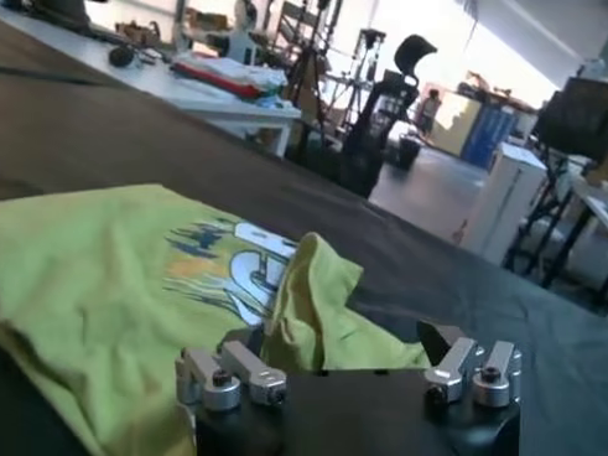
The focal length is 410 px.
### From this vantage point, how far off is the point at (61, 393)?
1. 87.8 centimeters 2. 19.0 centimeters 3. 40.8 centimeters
2

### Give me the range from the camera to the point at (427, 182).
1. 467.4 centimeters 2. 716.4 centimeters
1

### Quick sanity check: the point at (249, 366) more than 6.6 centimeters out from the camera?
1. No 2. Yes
2

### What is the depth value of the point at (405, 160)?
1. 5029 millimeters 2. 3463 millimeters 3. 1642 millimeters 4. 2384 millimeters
1

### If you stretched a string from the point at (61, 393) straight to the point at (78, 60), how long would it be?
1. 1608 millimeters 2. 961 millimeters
2

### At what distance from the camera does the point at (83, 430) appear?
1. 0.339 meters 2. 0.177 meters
2

